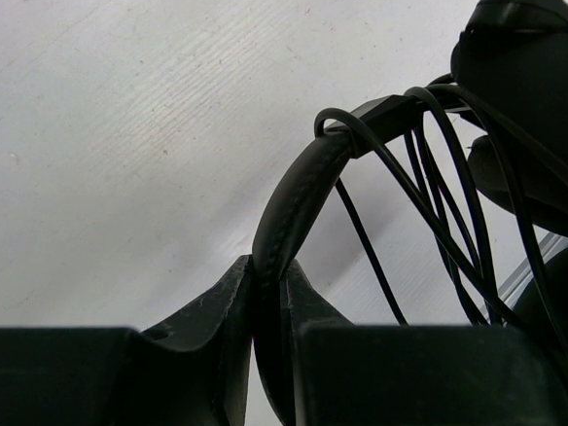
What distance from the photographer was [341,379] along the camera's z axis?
0.033 meters

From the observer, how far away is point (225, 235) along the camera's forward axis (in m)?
0.277

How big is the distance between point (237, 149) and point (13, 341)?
0.244 m

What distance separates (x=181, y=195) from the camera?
26.4cm

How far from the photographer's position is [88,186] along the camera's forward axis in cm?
24.6

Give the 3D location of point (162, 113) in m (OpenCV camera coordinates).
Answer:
(-0.080, -0.066, 0.254)

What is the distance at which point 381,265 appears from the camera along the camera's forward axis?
1.044 feet

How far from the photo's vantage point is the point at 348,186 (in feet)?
0.986

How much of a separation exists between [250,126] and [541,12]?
19.6cm

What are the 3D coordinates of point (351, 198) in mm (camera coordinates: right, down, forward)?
(53, -11, 302)

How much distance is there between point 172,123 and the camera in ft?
0.843

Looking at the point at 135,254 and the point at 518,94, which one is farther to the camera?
the point at 135,254

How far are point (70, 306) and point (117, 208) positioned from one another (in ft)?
0.240

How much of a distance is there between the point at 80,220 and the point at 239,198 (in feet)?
0.349

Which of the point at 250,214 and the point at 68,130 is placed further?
the point at 250,214

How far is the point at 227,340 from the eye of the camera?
0.256 ft

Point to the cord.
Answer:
[428, 208]

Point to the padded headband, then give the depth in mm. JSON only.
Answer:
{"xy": [295, 191], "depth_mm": 117}

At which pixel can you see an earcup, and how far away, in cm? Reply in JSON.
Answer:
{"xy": [533, 73], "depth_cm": 10.5}

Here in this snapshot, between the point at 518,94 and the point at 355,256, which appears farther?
the point at 355,256
